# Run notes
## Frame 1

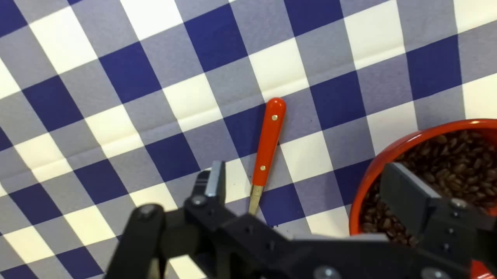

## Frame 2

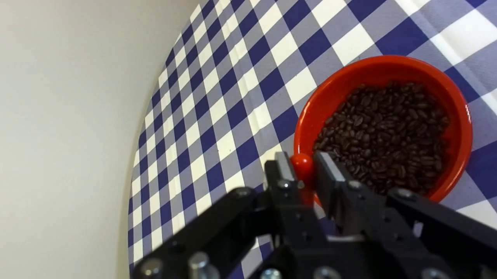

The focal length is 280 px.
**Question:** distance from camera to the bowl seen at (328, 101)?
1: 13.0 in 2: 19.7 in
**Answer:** 1

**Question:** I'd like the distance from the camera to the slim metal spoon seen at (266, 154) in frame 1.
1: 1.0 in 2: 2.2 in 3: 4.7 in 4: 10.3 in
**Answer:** 4

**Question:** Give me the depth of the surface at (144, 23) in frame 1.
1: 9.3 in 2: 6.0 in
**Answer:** 1

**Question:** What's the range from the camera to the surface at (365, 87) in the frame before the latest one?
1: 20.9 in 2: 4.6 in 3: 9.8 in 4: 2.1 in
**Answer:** 3

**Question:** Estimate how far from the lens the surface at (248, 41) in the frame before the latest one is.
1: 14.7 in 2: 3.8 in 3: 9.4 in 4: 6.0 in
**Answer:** 3

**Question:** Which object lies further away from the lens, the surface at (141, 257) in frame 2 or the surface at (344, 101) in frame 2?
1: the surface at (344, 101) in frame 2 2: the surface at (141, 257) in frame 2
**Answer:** 2

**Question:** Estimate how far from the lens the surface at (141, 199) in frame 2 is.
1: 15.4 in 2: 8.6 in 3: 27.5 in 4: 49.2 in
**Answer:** 3

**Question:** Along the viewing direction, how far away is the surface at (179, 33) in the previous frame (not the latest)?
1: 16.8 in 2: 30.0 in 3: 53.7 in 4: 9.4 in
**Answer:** 4

